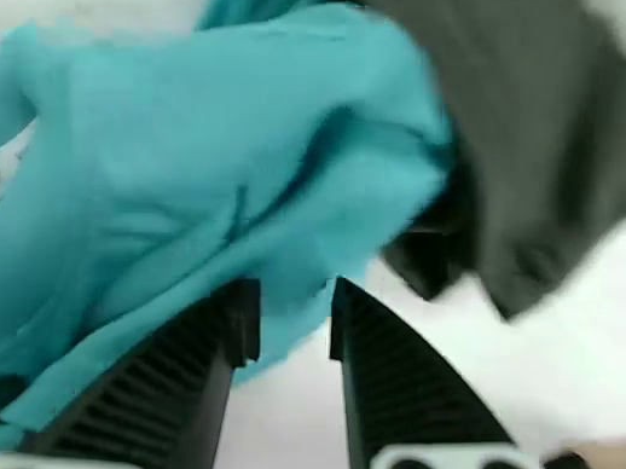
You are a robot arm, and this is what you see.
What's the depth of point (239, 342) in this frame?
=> 11.9cm.
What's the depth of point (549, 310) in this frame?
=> 19.2cm.
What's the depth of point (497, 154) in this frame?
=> 16.6cm.
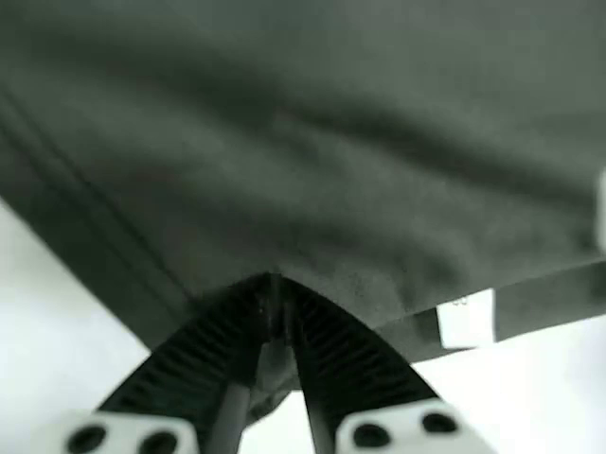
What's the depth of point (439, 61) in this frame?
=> 11.1cm.
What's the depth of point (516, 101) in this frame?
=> 11.7cm.
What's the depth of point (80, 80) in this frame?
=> 10.6cm.
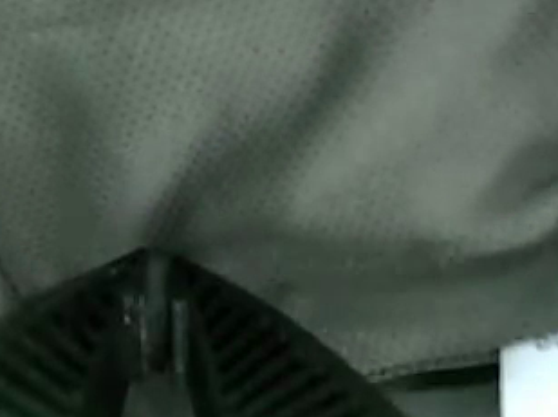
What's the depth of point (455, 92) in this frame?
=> 11.6cm.
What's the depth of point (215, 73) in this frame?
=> 10.7cm.
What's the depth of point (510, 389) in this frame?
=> 13.9cm.
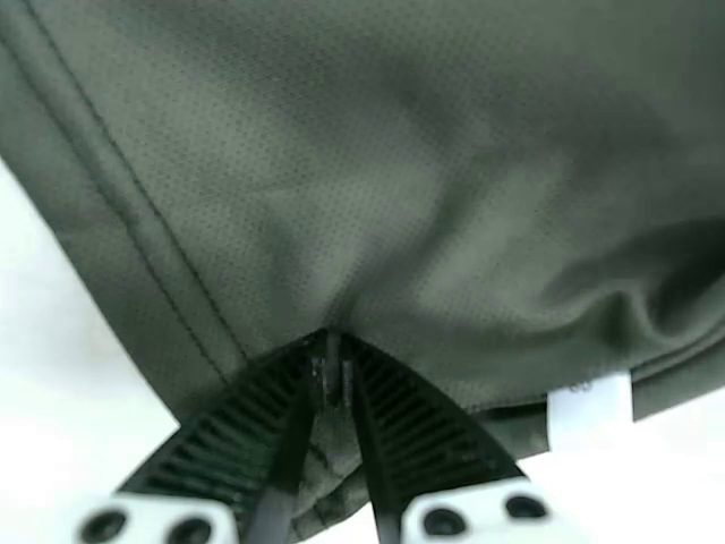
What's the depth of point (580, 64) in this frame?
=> 9.7cm.
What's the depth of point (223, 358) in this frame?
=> 12.1cm.
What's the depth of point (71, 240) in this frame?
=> 10.6cm.
